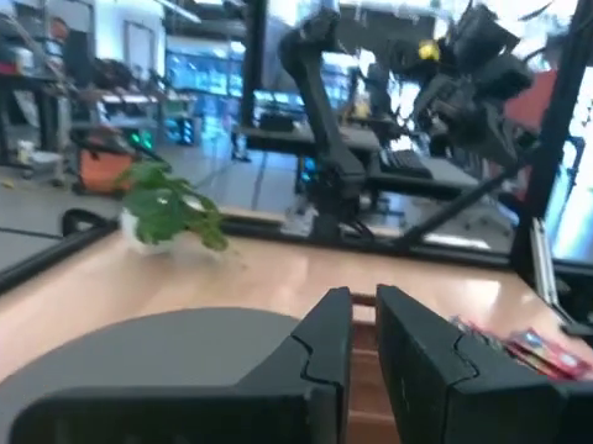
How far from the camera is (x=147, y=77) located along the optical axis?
13.597 feet

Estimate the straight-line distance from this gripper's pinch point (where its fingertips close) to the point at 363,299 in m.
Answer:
0.312

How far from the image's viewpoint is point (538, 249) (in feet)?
2.105

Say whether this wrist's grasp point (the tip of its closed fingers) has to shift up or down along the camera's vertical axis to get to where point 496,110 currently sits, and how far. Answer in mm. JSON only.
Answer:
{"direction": "up", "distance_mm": 156}

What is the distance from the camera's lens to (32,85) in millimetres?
3962

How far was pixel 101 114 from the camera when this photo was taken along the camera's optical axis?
13.372ft

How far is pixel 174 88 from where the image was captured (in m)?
4.186

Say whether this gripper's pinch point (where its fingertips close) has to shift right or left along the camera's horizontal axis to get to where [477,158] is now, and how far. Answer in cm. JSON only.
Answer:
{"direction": "right", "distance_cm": 19.9}

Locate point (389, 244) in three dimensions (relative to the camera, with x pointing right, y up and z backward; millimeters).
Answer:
(171, -42, -722)

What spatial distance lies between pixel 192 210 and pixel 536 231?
0.572 metres

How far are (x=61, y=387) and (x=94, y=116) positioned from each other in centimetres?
432.2

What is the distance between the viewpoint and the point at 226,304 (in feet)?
1.645

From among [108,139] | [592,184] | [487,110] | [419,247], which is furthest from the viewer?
[108,139]

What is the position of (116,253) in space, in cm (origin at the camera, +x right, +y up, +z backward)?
(-27.0, -4.8, -62.0)

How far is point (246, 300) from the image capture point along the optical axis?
1.693ft

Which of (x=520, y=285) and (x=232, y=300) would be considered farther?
(x=520, y=285)

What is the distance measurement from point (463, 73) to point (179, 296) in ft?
1.533

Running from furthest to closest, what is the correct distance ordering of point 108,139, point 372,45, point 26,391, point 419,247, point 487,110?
point 108,139 → point 419,247 → point 372,45 → point 487,110 → point 26,391

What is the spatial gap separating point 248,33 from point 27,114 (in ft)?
13.078

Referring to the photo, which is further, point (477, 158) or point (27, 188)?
point (27, 188)

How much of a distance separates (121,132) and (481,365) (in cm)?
421.5

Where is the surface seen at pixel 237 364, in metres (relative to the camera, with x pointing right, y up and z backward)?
(-0.057, -0.139, -0.393)

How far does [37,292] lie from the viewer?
49.1 cm

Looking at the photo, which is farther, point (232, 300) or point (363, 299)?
point (232, 300)

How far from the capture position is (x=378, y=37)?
0.593 m

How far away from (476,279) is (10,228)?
2868mm

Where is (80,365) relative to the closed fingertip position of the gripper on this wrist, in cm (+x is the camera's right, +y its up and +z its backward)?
(-21.4, -11.1, -26.7)
